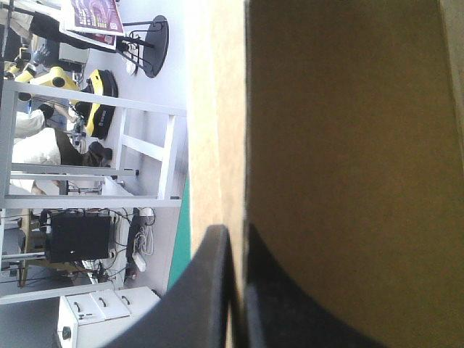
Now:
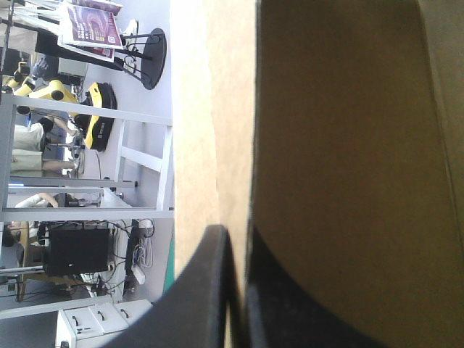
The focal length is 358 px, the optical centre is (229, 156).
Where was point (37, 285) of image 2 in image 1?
[38, 271]
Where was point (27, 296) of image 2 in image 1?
[28, 282]
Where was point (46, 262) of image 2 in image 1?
[47, 248]
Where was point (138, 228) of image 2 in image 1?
[139, 216]
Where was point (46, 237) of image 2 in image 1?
[48, 224]
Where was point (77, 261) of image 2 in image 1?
[79, 248]
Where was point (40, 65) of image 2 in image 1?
[42, 51]
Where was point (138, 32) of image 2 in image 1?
[140, 19]
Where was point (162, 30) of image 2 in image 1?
[164, 17]
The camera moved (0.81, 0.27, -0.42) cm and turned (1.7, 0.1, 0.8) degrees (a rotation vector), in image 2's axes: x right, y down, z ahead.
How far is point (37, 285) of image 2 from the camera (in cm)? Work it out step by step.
In image 1: (38, 271)
Lens distortion: small
With the camera's turn undone = (38, 271) rotated by (-1.7, -0.1, -0.8) degrees = (37, 286)
Disparity in y = 286 − 285 = 1 px, too small to triangulate
Depth by eye ≈ 315.3 cm
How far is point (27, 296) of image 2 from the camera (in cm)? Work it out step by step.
In image 1: (28, 282)
Lens distortion: small
With the camera's turn undone = (28, 282) rotated by (-1.7, -0.1, -0.8) degrees = (27, 297)
Disparity in y = 297 − 296 = 1 px, too small to triangulate
Depth by eye ≈ 307.7 cm
